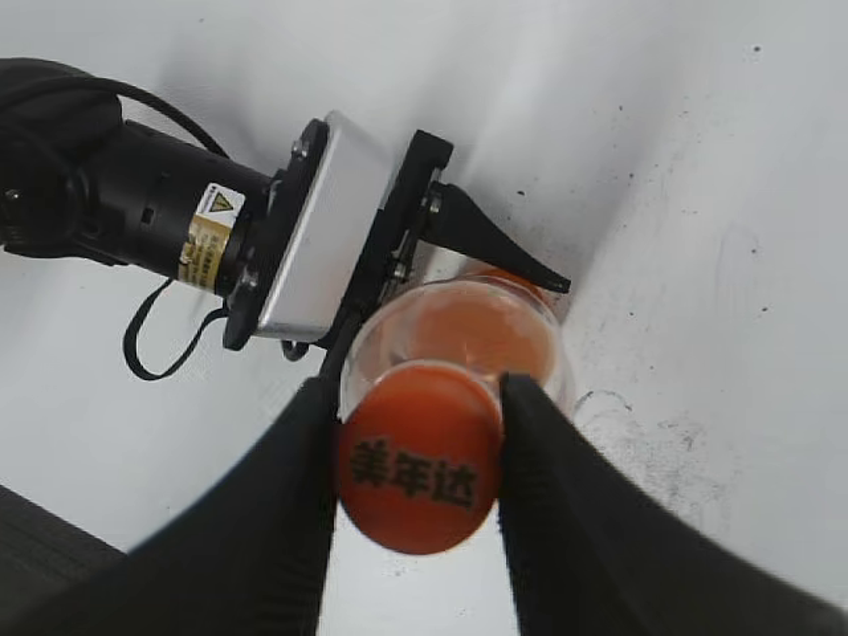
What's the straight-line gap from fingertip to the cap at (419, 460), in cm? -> 1.7 cm.
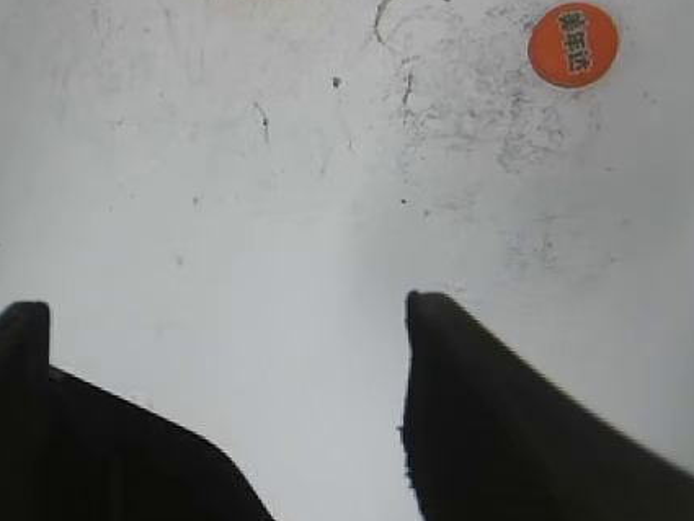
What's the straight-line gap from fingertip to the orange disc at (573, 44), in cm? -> 22.0 cm.
